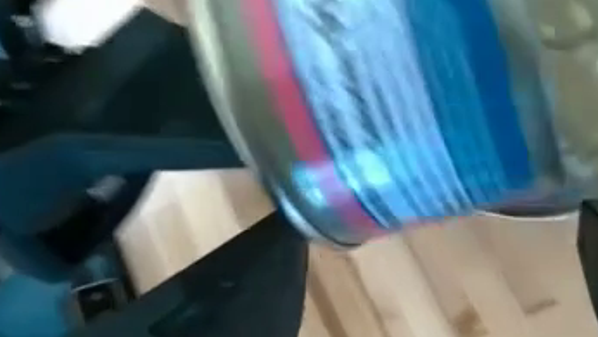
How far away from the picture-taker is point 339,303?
22.9 centimetres

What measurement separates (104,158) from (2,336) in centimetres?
54.6

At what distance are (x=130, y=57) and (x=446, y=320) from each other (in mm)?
138

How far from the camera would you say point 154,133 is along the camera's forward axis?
0.131 meters

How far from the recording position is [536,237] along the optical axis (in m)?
0.181

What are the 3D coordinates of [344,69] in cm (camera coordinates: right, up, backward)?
(0.7, 1.5, -8.4)

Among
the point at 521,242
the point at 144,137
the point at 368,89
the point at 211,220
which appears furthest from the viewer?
the point at 211,220

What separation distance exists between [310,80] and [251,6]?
0.014 meters

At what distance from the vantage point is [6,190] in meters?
0.145

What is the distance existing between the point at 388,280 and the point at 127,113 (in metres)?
0.122

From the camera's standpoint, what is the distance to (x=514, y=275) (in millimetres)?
186

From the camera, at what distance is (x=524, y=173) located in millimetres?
85

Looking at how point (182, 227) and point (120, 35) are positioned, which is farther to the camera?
point (182, 227)

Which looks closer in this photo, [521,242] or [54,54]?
[54,54]

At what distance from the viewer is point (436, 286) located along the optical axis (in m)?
0.204

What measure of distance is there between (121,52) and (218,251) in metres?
0.082

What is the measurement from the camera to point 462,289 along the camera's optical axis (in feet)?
0.648

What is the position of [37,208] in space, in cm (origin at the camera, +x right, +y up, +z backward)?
(-6.3, -1.0, -15.1)

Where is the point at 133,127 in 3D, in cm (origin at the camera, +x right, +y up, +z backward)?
(-3.6, 0.9, -13.2)

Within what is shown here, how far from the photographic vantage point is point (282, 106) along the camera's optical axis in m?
0.089

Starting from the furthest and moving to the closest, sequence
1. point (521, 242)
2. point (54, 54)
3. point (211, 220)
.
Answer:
point (211, 220) > point (521, 242) > point (54, 54)
